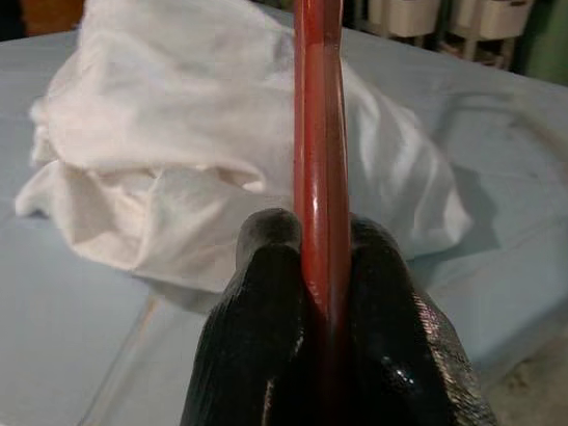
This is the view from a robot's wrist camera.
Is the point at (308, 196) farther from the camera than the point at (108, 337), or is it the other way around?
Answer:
The point at (108, 337) is more distant.
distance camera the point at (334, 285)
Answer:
66 mm or so.
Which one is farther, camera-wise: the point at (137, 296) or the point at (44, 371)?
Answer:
I think the point at (137, 296).
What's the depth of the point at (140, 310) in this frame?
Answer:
The point at (140, 310) sits about 173 mm away.
